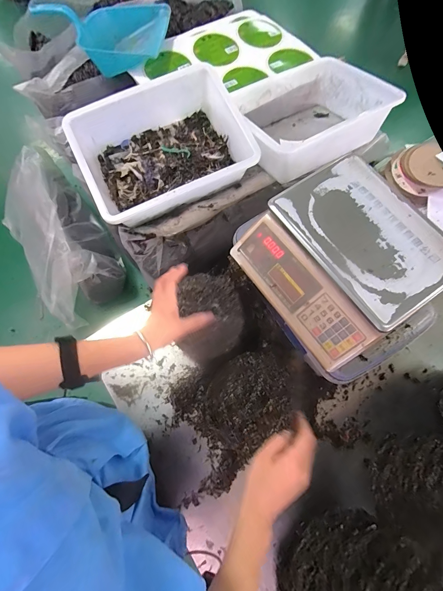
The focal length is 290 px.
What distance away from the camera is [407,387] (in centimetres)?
73.2

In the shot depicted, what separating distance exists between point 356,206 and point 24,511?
2.037 ft

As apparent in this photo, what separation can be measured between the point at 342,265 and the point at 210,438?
482 millimetres

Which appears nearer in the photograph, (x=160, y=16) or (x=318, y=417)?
(x=318, y=417)

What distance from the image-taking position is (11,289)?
56.05 inches

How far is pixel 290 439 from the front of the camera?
1.400 feet

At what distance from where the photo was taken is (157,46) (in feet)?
2.642

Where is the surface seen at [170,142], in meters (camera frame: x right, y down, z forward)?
(-0.122, -0.367, 0.704)

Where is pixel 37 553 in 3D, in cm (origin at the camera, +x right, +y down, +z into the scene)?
(-11.2, 15.7, 17.9)

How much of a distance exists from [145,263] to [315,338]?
39.4cm

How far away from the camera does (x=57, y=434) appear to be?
1.207ft

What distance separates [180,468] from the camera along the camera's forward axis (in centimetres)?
66.3

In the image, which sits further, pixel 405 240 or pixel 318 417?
pixel 318 417

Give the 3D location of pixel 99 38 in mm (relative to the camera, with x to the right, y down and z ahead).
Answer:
(-342, -723, 823)

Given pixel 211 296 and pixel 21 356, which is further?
pixel 211 296

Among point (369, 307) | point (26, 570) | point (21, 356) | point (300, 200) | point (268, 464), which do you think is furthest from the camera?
point (300, 200)

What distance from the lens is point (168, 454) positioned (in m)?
0.674

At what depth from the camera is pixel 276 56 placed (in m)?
0.837

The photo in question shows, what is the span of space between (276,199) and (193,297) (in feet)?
0.896

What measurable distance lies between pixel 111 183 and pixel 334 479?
0.848m

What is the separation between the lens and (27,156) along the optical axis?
50.48 inches

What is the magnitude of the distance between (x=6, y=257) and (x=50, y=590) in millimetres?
1644

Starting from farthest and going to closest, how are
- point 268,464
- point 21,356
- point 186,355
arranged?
point 186,355
point 268,464
point 21,356
